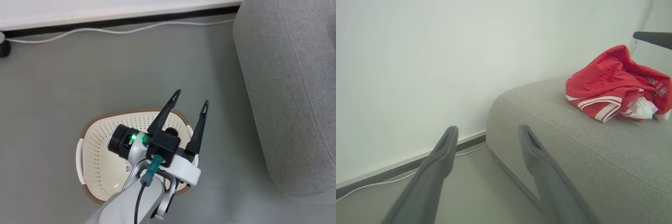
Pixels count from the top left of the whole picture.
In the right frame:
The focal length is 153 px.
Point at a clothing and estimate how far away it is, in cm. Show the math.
Location: (615, 80)
Opposite edges: (601, 121), (641, 65)
Apparent size = sqrt((641 - 601)^2 + (121 - 65)^2) = 69 px
True size: about 15.4 cm
Depth = focal length * true size / apparent size = 153 * 15.4 / 69 = 34.1 cm
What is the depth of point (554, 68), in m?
0.890
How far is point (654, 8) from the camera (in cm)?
105.3
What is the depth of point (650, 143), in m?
0.299
